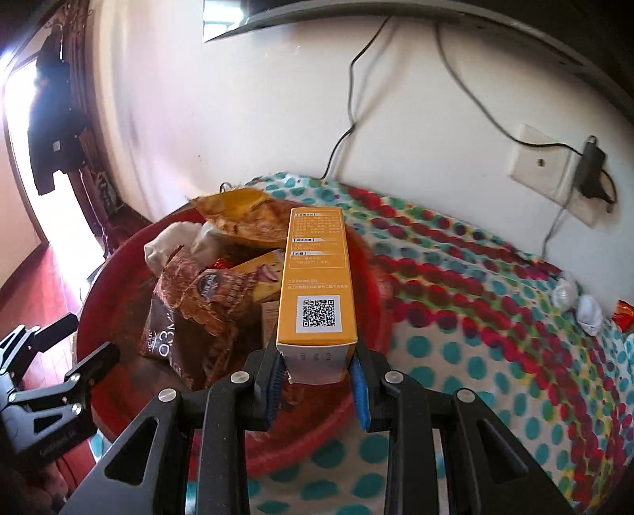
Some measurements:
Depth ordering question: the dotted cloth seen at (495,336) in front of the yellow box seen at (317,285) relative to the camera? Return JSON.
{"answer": false}
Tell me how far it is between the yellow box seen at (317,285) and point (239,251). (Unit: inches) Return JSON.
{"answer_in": 6.7}
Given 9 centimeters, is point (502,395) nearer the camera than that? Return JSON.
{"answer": false}
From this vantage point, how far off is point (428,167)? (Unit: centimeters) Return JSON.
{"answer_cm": 31.8}
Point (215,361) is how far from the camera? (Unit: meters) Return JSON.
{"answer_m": 0.149}
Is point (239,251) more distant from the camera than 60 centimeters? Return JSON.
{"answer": false}
